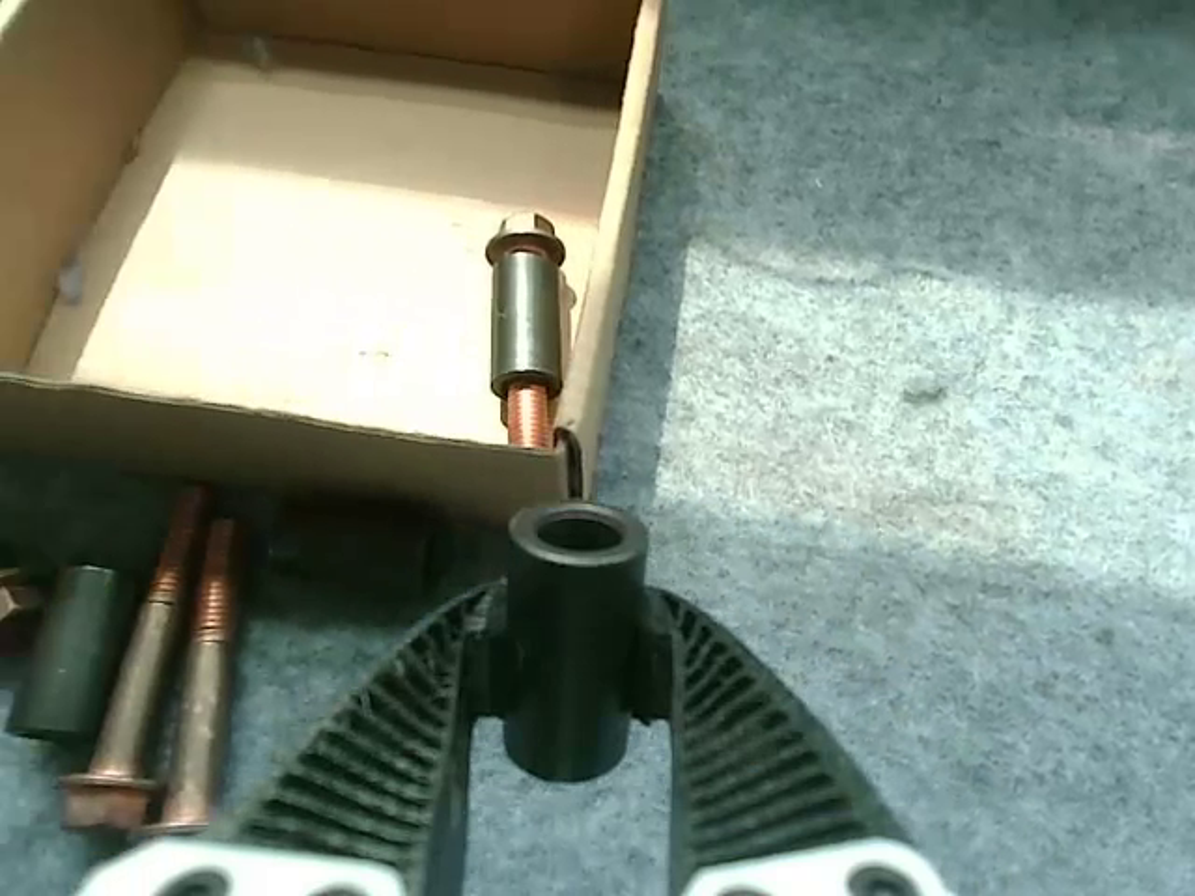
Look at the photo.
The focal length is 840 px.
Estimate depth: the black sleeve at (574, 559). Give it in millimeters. Its depth is about 100 mm.
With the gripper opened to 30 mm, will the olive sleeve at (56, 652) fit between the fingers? Yes
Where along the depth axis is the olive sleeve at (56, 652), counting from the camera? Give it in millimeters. About 170 mm from the camera.
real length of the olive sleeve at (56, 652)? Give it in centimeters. 3.5 cm.
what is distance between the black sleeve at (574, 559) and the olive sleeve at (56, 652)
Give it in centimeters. Close to 13.2 cm.
